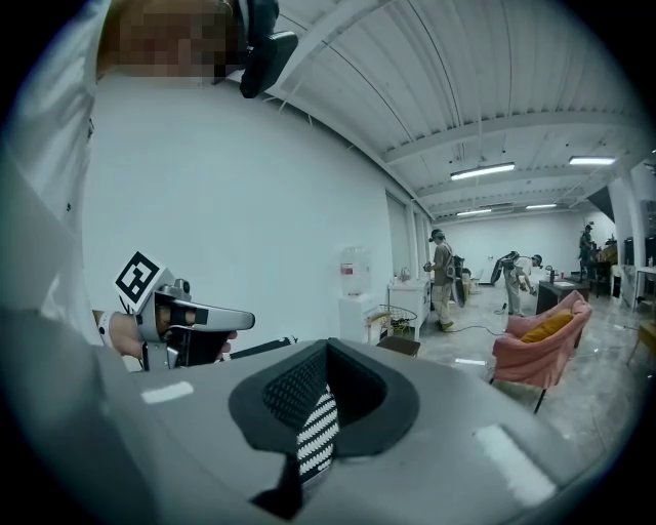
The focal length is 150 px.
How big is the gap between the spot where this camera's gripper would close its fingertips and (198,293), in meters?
0.957

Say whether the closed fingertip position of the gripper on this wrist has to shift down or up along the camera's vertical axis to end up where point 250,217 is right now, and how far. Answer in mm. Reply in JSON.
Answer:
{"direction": "up", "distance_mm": 360}

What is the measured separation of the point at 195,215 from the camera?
2.373ft

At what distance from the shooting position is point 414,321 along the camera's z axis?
194.7cm

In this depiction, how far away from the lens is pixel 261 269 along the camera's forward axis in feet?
3.293

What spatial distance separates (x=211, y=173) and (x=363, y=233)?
1618 mm

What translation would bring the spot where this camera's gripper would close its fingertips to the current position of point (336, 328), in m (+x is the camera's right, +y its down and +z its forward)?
(0.107, 0.590, 1.343)

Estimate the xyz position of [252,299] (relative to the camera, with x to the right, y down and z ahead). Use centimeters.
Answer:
(-48.5, 24.1, 94.5)

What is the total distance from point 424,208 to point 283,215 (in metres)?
4.388

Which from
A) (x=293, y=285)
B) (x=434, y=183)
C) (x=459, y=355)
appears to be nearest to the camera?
(x=293, y=285)

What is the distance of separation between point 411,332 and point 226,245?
2501 millimetres

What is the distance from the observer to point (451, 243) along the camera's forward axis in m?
4.001

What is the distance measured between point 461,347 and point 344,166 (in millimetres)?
2746

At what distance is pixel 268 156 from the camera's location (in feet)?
3.425

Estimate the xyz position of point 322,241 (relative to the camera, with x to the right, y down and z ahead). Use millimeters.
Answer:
(-38, -198, 1387)

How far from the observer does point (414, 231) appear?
346.0 cm

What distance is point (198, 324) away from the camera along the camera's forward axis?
0.153m

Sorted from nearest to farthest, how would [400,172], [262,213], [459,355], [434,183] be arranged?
[262,213], [459,355], [400,172], [434,183]

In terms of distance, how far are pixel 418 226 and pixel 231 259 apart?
460.5cm

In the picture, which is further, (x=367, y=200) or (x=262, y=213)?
(x=367, y=200)

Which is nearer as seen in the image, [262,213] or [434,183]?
[262,213]

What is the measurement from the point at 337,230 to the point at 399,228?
89.72 inches

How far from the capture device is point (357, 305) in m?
1.309

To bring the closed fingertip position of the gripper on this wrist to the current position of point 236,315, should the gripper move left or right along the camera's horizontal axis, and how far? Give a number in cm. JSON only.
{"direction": "left", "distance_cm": 11.3}

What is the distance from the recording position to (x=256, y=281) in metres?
0.972

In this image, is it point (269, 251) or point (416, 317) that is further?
point (416, 317)

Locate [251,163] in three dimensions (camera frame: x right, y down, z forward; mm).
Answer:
(-551, -735, 955)
